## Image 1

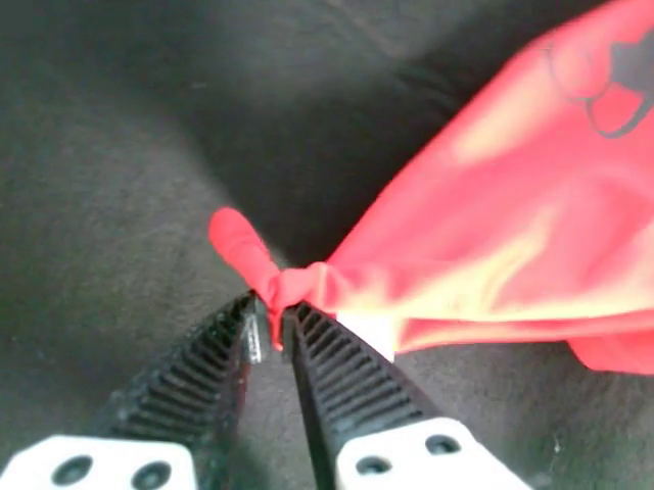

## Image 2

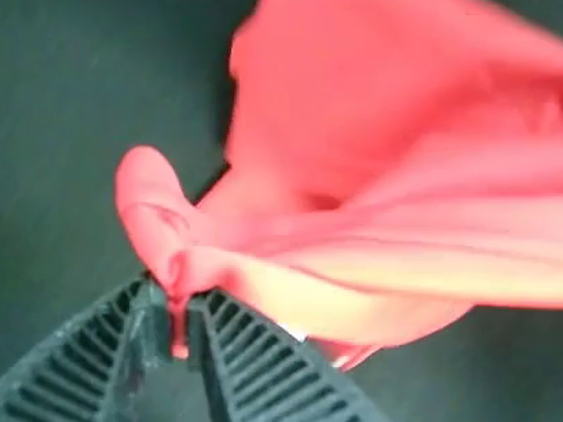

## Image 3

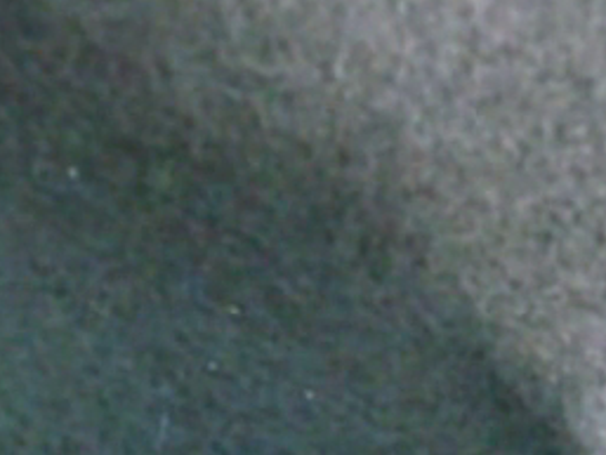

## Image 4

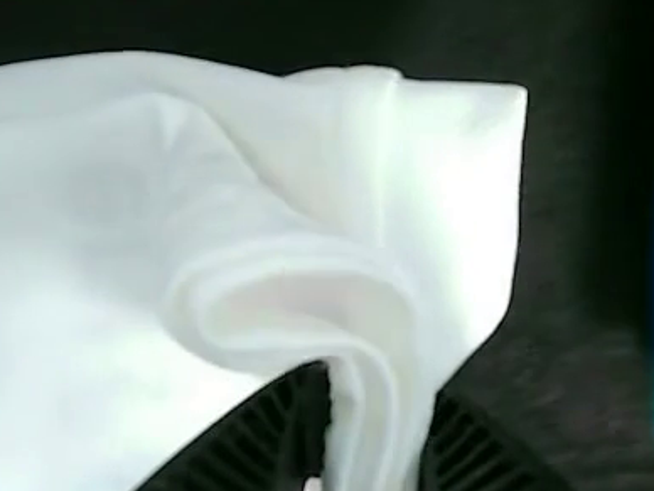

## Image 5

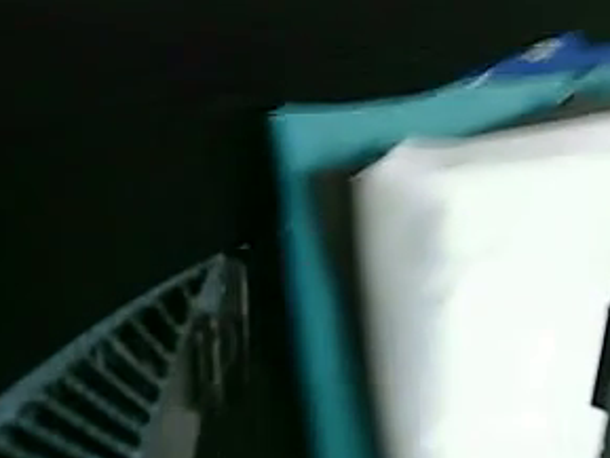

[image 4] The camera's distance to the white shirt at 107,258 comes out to 5 inches.
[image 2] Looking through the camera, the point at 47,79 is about 12 inches away.
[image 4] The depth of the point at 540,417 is 6 inches.
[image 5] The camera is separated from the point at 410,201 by 14 inches.
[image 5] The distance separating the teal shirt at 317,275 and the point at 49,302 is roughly 5 inches.
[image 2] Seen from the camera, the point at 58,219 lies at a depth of 12 inches.
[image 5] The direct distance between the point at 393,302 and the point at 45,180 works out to 7 inches.
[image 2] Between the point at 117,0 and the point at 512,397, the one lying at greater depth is the point at 117,0.
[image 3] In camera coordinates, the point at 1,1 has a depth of 5 inches.
